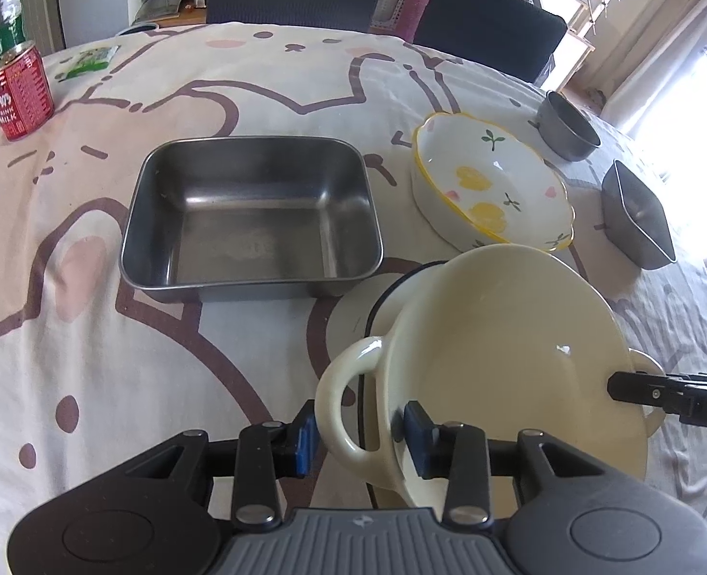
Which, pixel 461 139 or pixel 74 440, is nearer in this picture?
pixel 74 440

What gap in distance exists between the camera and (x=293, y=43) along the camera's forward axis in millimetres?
370

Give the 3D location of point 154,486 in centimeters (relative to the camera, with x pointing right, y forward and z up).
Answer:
(-4.1, 5.7, -3.9)

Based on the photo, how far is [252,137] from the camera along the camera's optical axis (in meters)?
0.206

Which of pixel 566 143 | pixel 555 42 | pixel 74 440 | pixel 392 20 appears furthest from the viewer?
pixel 392 20

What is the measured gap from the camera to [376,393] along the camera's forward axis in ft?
0.442

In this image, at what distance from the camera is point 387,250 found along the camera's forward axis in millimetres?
248

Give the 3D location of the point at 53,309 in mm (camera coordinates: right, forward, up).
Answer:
(-190, 171, -8)

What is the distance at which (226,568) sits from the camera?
40mm

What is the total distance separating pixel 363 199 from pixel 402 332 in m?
0.097

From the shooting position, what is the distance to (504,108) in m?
0.410

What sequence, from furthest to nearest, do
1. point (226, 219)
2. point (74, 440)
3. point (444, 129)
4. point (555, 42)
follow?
1. point (555, 42)
2. point (444, 129)
3. point (226, 219)
4. point (74, 440)

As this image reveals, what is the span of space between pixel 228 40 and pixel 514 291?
0.426m

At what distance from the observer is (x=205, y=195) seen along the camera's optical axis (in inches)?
9.06

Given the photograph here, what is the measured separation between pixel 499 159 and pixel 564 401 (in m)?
0.229

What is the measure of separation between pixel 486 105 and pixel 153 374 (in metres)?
0.453

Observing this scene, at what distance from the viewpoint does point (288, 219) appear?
0.240 metres

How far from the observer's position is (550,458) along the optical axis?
7.3 centimetres

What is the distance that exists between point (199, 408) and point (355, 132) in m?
0.253

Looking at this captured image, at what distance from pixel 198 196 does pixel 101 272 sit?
3.28 inches

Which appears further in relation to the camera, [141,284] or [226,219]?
[226,219]

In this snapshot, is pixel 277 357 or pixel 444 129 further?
pixel 444 129

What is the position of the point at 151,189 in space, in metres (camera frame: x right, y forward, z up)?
(-0.122, 0.189, 0.062)
